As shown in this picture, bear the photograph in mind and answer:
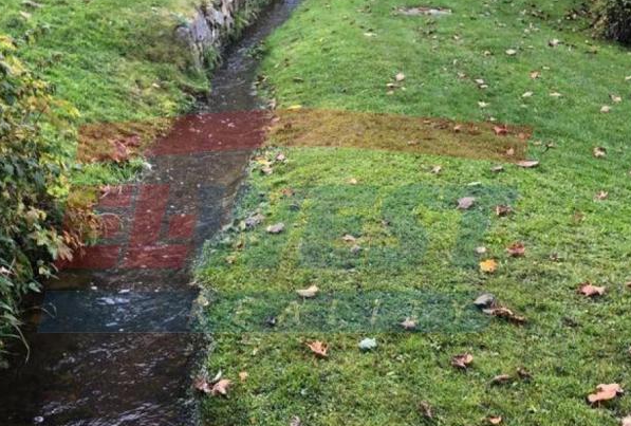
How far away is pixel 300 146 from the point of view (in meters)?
8.80

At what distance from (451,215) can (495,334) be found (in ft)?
5.95

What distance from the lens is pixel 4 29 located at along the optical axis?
1015 cm

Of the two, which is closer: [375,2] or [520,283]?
[520,283]

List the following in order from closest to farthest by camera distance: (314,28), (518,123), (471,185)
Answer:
(471,185), (518,123), (314,28)

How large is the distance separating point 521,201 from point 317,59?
5.52m

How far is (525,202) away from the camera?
7.12 m

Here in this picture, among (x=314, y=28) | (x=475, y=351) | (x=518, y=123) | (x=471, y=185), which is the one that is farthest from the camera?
(x=314, y=28)

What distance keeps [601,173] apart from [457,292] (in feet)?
9.62

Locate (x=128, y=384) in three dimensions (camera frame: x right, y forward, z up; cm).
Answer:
(-123, 518, -113)

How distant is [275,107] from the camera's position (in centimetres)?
1042

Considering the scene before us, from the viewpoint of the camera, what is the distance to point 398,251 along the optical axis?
6.42 meters

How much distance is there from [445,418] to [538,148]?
4.65 meters

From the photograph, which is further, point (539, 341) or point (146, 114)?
point (146, 114)

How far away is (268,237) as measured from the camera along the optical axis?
6.80m

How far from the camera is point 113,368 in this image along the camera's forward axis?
534 centimetres

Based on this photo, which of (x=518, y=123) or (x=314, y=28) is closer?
(x=518, y=123)

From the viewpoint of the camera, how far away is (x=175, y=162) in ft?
29.4

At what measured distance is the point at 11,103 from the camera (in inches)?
229

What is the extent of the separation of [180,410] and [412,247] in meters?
2.44

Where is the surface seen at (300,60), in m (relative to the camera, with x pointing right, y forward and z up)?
(-0.22, 12.02, 2.30)

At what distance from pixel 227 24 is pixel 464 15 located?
13.7ft

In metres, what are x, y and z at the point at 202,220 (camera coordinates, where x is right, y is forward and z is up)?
(-1.08, 7.54, -0.07)
